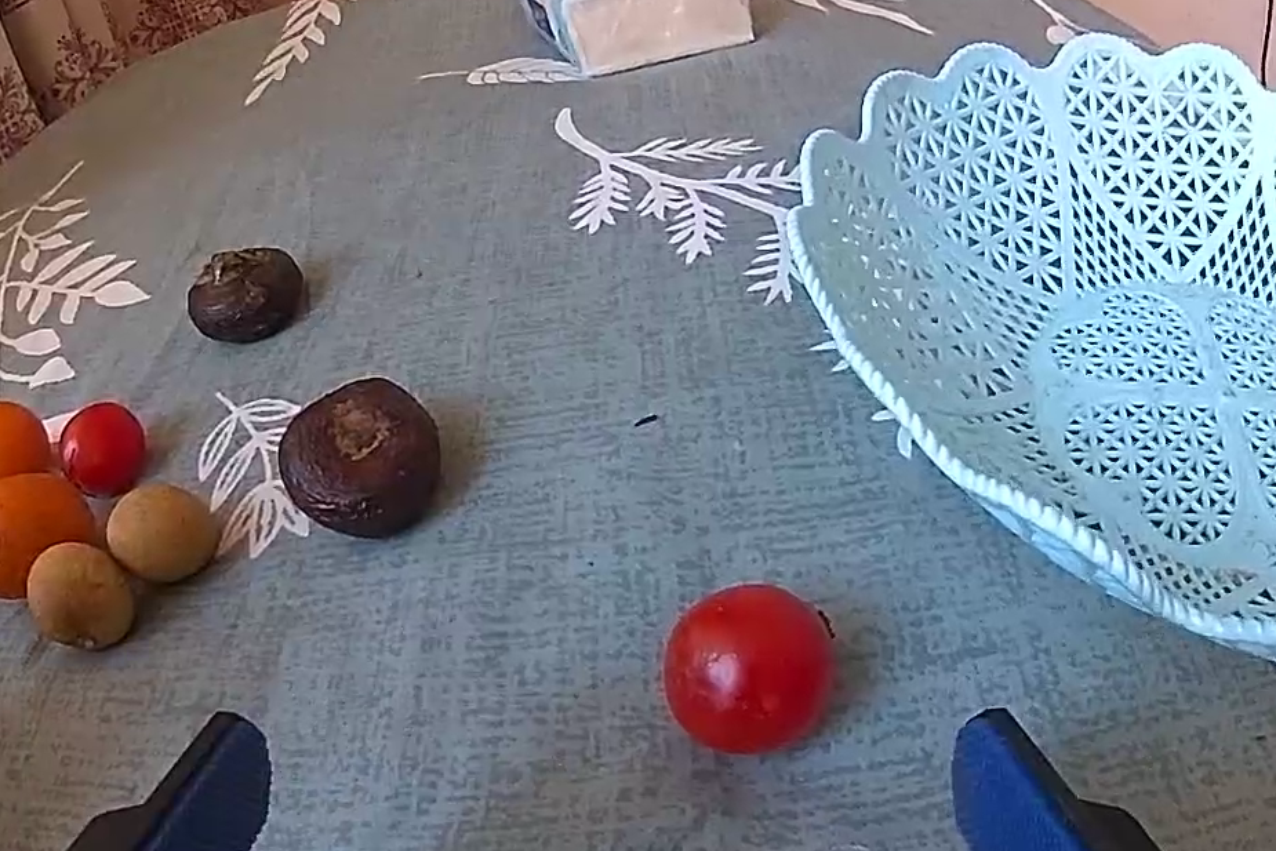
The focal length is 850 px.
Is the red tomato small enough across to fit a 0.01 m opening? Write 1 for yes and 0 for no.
0
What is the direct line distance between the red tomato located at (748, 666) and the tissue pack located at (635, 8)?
distance from the red tomato to the tissue pack is roughly 0.337 m
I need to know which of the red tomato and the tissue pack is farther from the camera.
As for the red tomato and the tissue pack, the farther away is the tissue pack.
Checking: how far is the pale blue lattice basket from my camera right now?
The photo places the pale blue lattice basket at a depth of 0.175 m.
